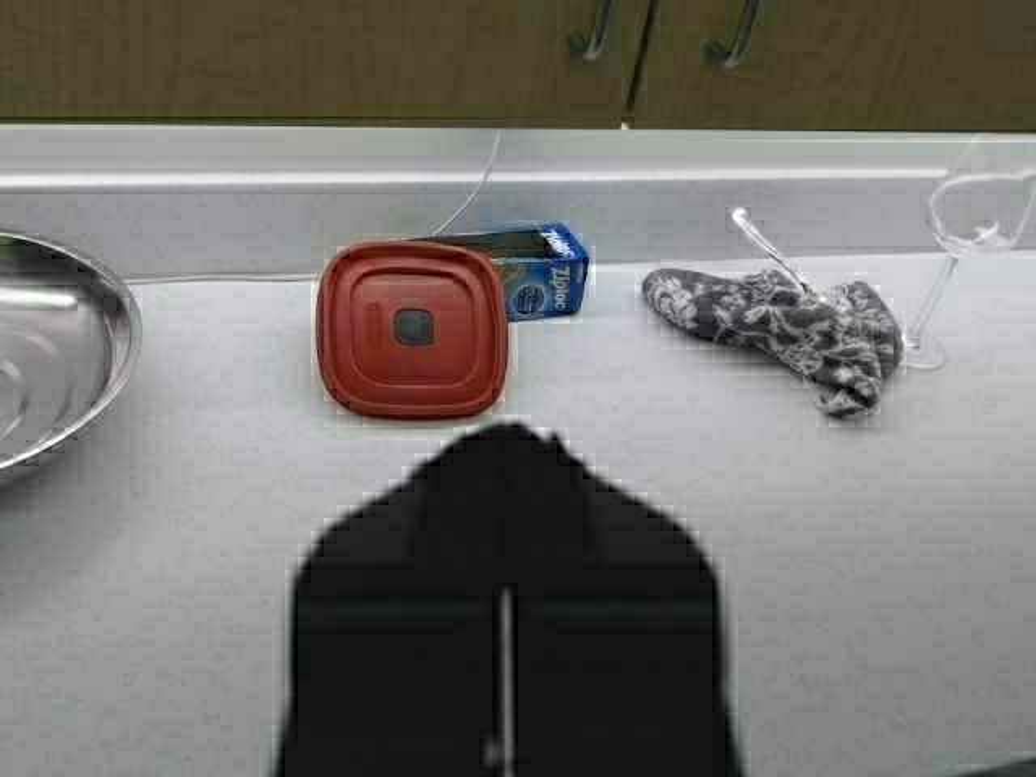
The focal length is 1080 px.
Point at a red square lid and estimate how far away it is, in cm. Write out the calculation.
Pixel: (411, 314)
Opposite edges: (318, 330), (505, 330)
Apparent span = 505 - 318 = 187 px
Real span: about 13.6 cm
Depth = focal length * real span / apparent span = 1080 * 13.6 / 187 = 78.5 cm
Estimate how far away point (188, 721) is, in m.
0.555
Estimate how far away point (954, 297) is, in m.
1.016
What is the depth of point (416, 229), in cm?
87.1
